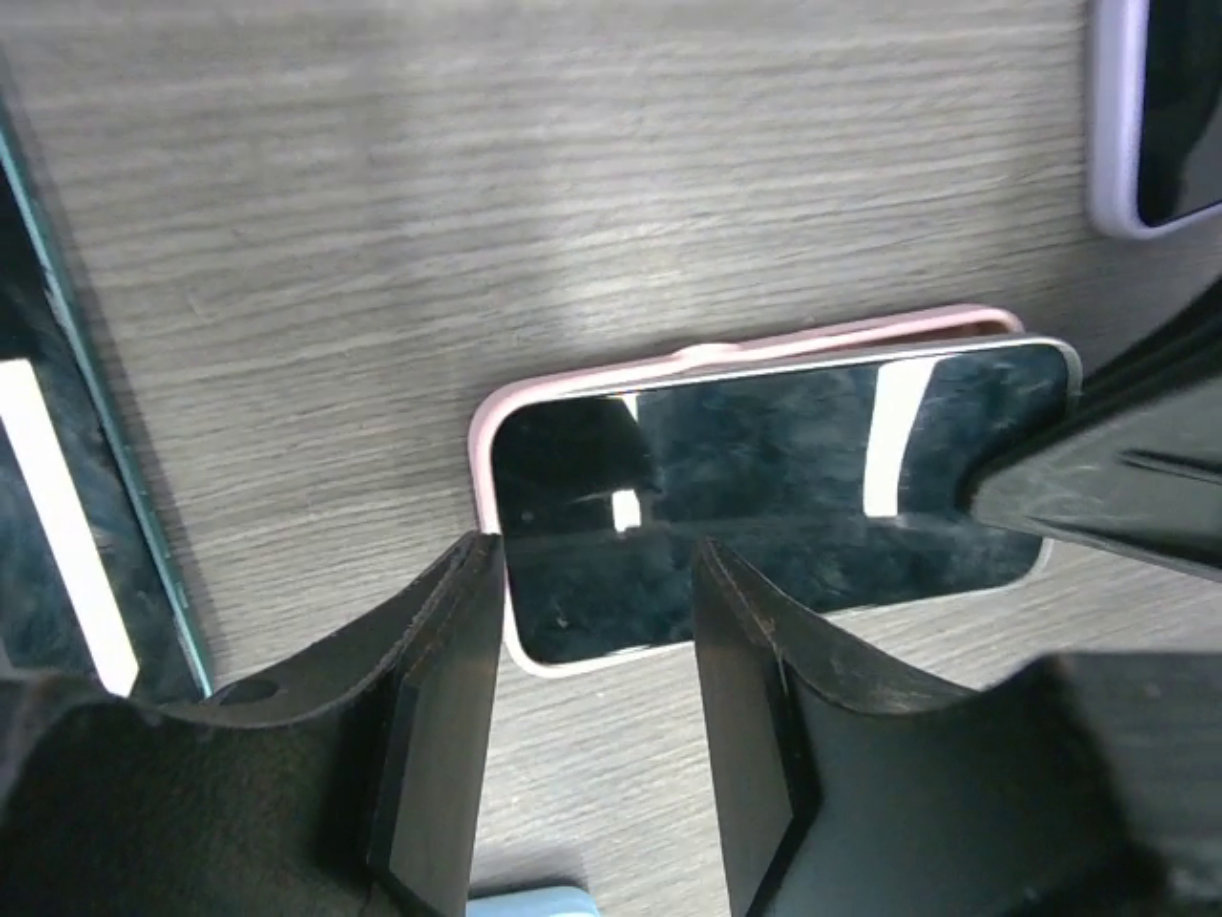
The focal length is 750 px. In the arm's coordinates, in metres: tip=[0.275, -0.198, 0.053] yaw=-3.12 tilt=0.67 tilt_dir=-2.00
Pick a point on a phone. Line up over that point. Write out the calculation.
Phone: at (1156, 48)
Spot straight below the gripper: (563, 515)
Offset right in the picture ≈ 0.156 m
Offset up in the picture ≈ 0.108 m
Picture right, in the arm's axes = (cos(yaw), sin(yaw)) = (cos(-3.12), sin(-3.12)) = (-1.000, -0.022)
Picture up, in the arm's axes = (-sin(yaw), cos(yaw)) = (0.022, -1.000)
Move = offset right · picture right + offset up · picture up = 0.156 · (-1.000, -0.022) + 0.108 · (0.022, -1.000) = (-0.154, -0.111) m
Target = tip + move = (0.275, -0.198) + (-0.154, -0.111) = (0.121, -0.309) m
Distance to move = √((-0.154)² + (-0.111)²) = 0.190 m
Lined up already (within 0.02 m)? 0.190 ≥ 0.02, so no
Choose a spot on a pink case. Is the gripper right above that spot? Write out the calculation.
Pink case: at (944, 323)
Spot straight below the gripper: (563, 515)
Offset right in the picture ≈ 0.106 m
Offset up in the picture ≈ 0.040 m
Picture right, in the arm's axes = (cos(yaw), sin(yaw)) = (cos(-3.12), sin(-3.12)) = (-1.000, -0.022)
Picture up, in the arm's axes = (-sin(yaw), cos(yaw)) = (0.022, -1.000)
Move = offset right · picture right + offset up · picture up = 0.106 · (-1.000, -0.022) + 0.040 · (0.022, -1.000) = (-0.105, -0.042) m
Target = tip + move = (0.275, -0.198) + (-0.105, -0.042) = (0.170, -0.240) m
Distance to move = √((-0.105)² + (-0.042)²) = 0.113 m
Lined up (within 0.02 m)? 0.113 ≥ 0.02, so no
